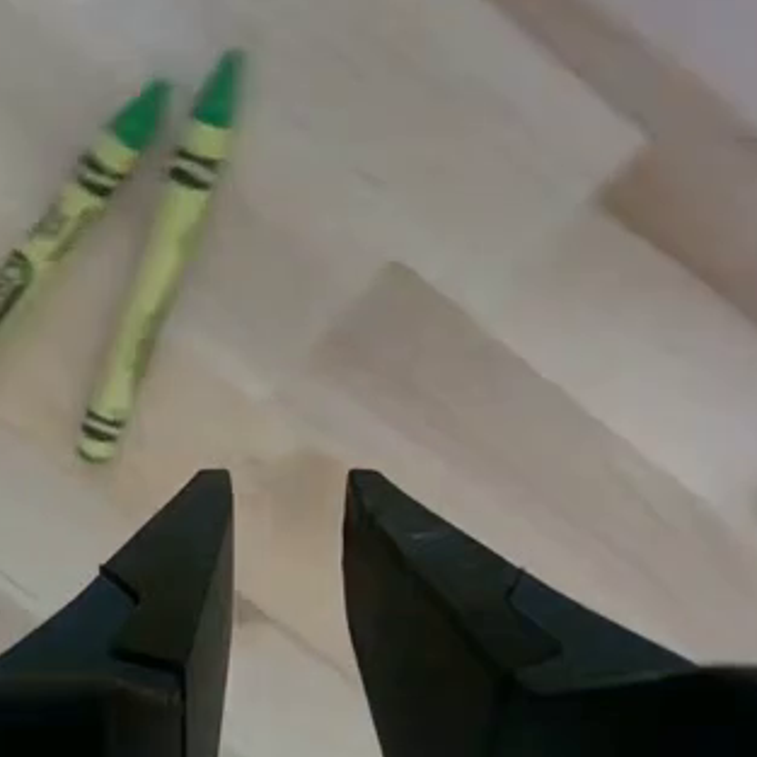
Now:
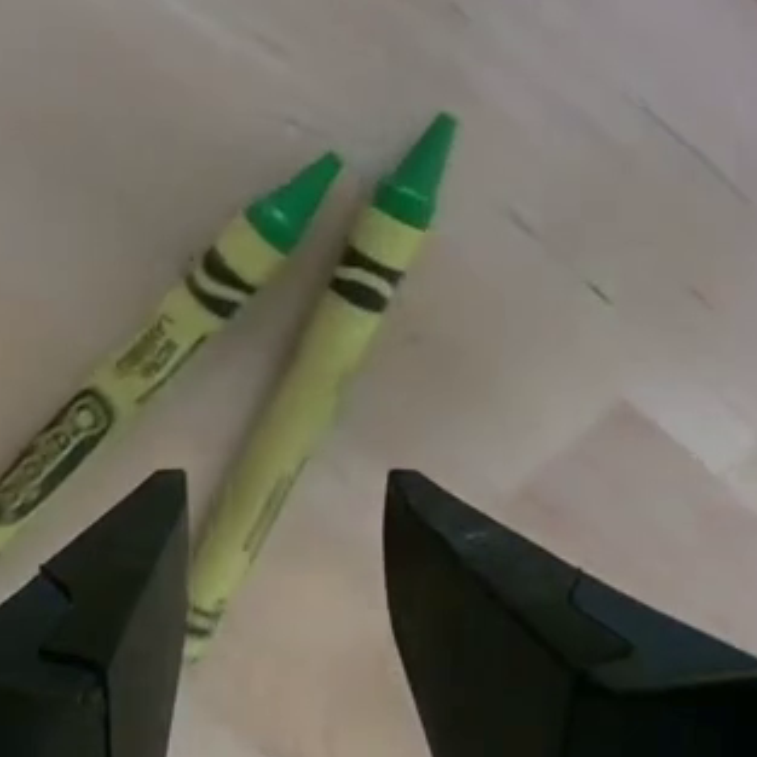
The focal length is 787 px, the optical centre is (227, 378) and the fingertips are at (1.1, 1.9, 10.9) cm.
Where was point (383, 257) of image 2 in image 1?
[203, 151]
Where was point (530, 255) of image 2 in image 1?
[310, 146]
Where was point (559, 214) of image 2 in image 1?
[327, 115]
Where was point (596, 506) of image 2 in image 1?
[386, 344]
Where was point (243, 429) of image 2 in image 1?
[123, 276]
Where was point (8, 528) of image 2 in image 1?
out of view
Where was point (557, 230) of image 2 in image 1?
[326, 127]
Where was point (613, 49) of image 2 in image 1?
out of view
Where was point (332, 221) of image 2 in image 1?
[166, 125]
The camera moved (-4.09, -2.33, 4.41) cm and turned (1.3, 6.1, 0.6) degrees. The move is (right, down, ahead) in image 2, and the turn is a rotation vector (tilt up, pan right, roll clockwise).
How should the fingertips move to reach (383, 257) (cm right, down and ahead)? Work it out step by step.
Same point in image 1: (203, 151)
Lens distortion: small
Without the rotation = (203, 151) rotated by (-1.3, -6.1, -0.6) degrees = (117, 169)
Shift in x = 117 - 383 = -266 px
Pixels from centre = 117 - 227 = -110 px
Depth = (focal length · move right - pixels from centre · move ahead) / shift = (787 · (-4.09) - (-110) · 4.41) / (-266) = (-3218.83 - (-485.1)) / (-266) = -2733.73 / (-266) = 10.3 cm
Right of the camera = (x - centre x) · depth / focal length = (383 - 227) · 10.3 / 787 = 2.0 cm
Down from the camera = (y - centre y) · depth / focal length = (257 - 378) · 10.3 / 787 = -1.6 cm
From the fingertips = (right, down, depth) - fingertips = (2.0, -1.6, 10.3) - (1.1, 1.9, 10.9) = (0.9, -3.5, -0.6) cm
Between the fingers? no
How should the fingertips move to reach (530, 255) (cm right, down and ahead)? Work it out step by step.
Same point in image 1: (310, 146)
Lens distortion: small
Without the rotation = (310, 146) rotated by (-1.3, -6.1, -0.6) degrees = (223, 166)
Shift in x = 223 - 530 = -307 px
Pixels from centre = 223 - 227 = -4 px
Depth = (focal length · move right - pixels from centre · move ahead) / shift = (787 · (-4.09) - (-4) · 4.41) / (-307) = (-3218.83 - (-17.64)) / (-307) = -3201.19 / (-307) = 10.4 cm
Right of the camera = (x - centre x) · depth / focal length = (530 - 227) · 10.4 / 787 = 4.0 cm
Down from the camera = (y - centre y) · depth / focal length = (255 - 378) · 10.4 / 787 = -1.6 cm
From the fingertips = (right, down, depth) - fingertips = (4.0, -1.6, 10.4) - (1.1, 1.9, 10.9) = (2.9, -3.5, -0.5) cm
Between the fingers? no
